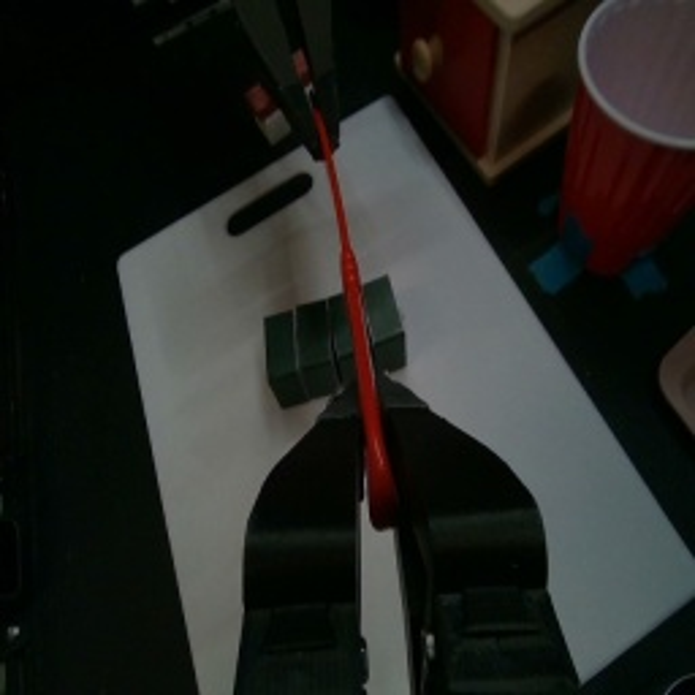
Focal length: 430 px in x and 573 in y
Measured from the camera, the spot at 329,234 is 33.9cm away.
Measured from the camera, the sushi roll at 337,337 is 26.6cm away.
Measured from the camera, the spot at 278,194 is 36.1cm away.
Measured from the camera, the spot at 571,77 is 31.0cm away.
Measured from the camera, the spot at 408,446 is 9.5cm away.
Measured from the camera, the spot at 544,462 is 25.4cm away.
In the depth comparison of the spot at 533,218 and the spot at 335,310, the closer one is the spot at 335,310.
